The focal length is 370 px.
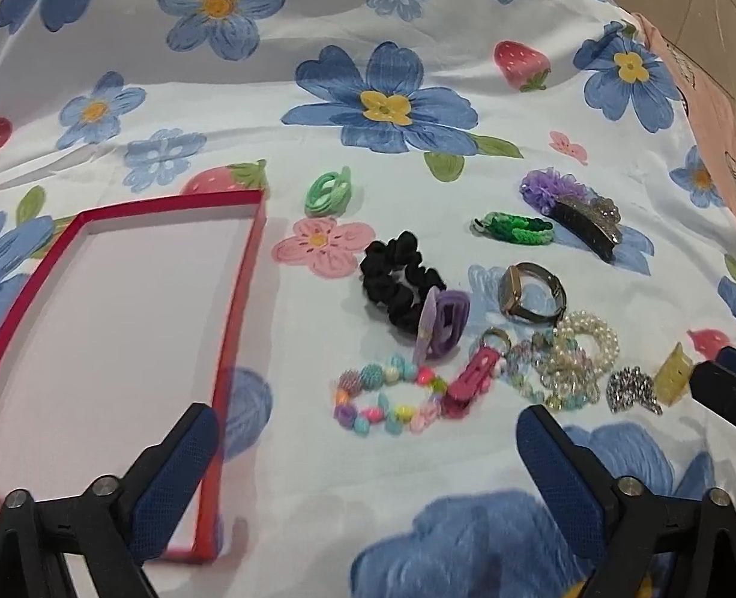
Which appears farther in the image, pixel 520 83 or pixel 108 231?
pixel 520 83

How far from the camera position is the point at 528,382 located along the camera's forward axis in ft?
0.729

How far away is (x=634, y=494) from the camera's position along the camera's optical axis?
59 mm

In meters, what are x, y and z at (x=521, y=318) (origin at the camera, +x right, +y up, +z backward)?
(0.116, -0.014, -0.263)

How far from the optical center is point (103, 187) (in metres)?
0.347

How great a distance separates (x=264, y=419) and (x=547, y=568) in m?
0.168

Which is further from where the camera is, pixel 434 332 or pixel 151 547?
pixel 434 332

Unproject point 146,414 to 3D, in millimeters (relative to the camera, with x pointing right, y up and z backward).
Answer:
(-133, -69, -185)

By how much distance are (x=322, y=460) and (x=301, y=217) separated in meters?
0.219

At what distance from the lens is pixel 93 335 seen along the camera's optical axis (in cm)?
22.1

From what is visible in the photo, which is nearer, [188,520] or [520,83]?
[188,520]

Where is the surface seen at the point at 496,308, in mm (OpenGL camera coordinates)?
(96, -7, -267)

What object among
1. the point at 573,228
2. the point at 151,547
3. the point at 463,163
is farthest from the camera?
the point at 463,163

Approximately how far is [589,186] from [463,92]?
0.254m

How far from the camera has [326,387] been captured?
8.27 inches

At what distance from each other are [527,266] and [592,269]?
0.080 metres

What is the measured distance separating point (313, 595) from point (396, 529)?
2.03 inches

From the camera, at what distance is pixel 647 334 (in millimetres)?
258

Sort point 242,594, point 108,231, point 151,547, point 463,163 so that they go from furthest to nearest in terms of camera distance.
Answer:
1. point 463,163
2. point 108,231
3. point 242,594
4. point 151,547

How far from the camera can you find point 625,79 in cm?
49.3

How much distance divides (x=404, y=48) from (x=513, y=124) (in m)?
0.213

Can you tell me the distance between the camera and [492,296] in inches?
10.83

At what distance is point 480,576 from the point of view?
0.122 metres
